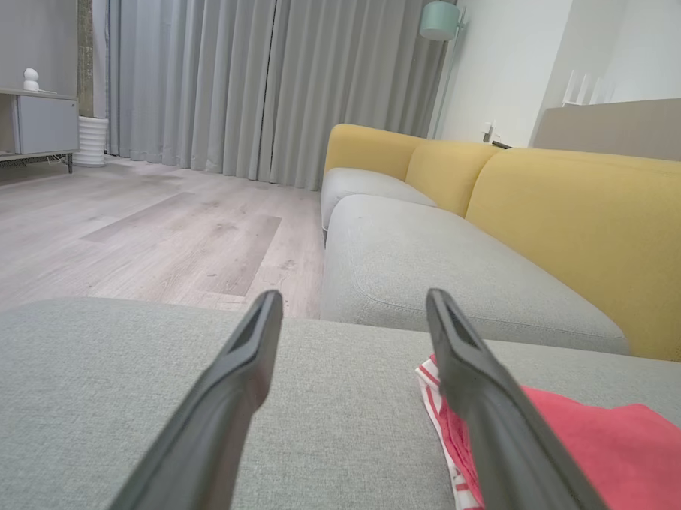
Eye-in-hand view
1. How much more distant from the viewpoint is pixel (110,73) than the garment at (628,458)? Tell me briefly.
The difference in camera distance, pixel (110,73) minus the garment at (628,458), is 3.04 m.
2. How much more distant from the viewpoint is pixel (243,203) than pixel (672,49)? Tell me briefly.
The difference in camera distance, pixel (243,203) minus pixel (672,49), is 1.22 m.
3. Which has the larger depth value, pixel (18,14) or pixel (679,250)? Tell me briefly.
Ranking pixel (18,14) and pixel (679,250) by depth, the farther comes out as pixel (18,14).
